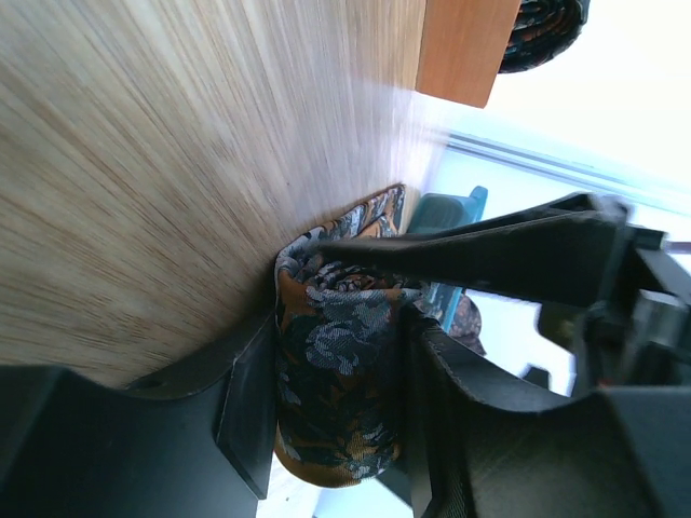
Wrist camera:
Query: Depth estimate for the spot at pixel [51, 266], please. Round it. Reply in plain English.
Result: The depth at the spot at pixel [51, 266] is 6 cm.
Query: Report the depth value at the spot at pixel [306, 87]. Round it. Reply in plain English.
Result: In camera coordinates, the spot at pixel [306, 87] has a depth of 12 cm.
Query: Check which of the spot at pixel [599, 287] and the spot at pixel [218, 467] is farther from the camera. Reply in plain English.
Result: Depth comparison of the spot at pixel [599, 287] and the spot at pixel [218, 467]: the farther is the spot at pixel [599, 287].
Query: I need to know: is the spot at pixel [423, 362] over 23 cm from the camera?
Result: no
